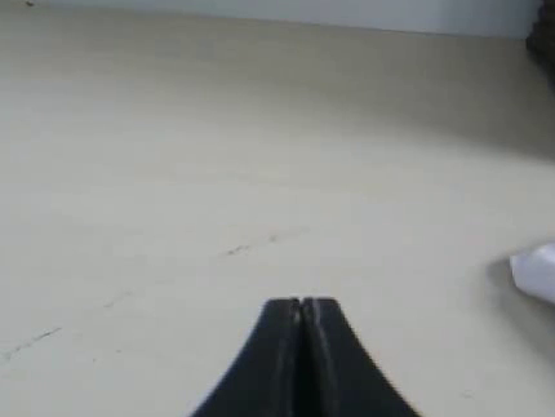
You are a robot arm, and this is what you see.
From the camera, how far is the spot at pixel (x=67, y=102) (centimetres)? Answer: Depth: 50 centimetres.
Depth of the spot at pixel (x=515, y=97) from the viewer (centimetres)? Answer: 55 centimetres, roughly.
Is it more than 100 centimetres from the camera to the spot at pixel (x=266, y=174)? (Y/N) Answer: N
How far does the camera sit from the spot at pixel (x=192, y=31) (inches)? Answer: 24 inches or so.
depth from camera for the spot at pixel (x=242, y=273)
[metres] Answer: The spot at pixel (x=242, y=273) sits about 0.37 metres away.
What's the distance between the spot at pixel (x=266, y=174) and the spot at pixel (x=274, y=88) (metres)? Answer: Approximately 0.13 metres.
